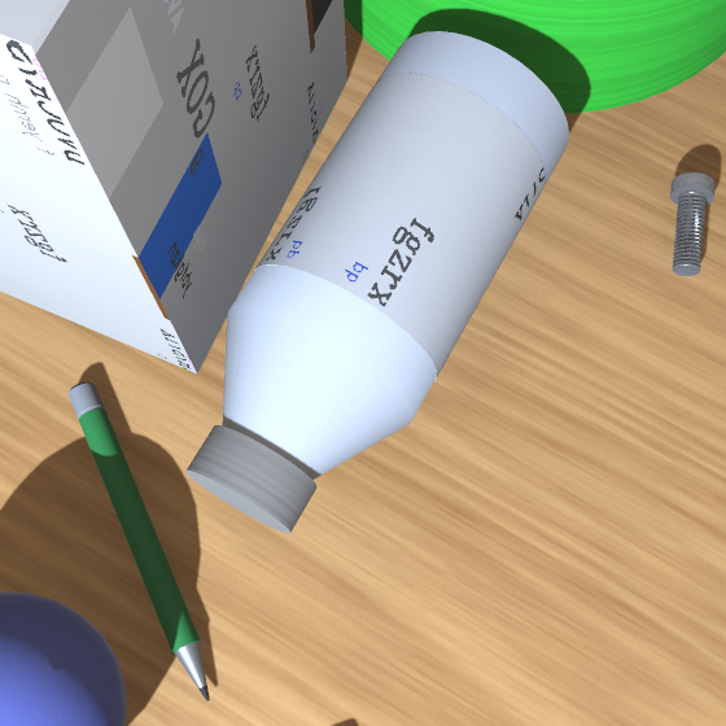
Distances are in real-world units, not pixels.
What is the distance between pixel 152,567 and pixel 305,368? 7.2 cm
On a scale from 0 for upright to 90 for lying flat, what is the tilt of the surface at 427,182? 79 degrees
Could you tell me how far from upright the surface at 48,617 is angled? 27 degrees
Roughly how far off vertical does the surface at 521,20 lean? 0 degrees
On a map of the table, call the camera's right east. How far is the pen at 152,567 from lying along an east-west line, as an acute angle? 65 degrees
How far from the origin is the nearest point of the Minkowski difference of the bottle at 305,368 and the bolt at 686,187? 3.7 cm
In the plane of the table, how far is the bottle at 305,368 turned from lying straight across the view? 61 degrees
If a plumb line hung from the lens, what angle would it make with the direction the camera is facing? 19 degrees
